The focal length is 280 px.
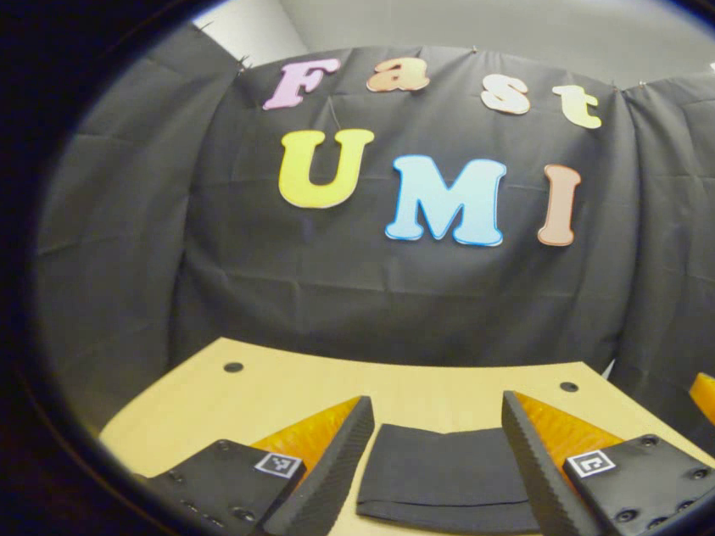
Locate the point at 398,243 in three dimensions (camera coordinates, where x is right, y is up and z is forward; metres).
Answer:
(0.137, 0.093, 0.904)

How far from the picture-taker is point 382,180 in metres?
0.92

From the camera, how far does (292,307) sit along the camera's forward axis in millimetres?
975

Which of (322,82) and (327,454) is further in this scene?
(322,82)

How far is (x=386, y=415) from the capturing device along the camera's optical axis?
0.49 metres

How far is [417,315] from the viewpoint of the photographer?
2.935ft

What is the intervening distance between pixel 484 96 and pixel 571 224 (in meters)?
0.70

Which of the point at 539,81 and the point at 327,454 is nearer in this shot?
the point at 327,454

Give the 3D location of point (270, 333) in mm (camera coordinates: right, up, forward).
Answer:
(-350, -281, 992)

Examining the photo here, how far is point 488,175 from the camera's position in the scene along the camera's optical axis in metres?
0.81

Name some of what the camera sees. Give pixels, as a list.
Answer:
- wooden table (432, 392)

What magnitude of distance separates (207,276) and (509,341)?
50.43 inches

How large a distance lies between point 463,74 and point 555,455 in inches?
52.65

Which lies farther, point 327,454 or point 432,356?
point 432,356

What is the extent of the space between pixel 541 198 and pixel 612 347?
0.76m

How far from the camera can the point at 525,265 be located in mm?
791

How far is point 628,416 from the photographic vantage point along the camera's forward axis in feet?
0.96

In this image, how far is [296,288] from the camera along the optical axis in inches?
38.45
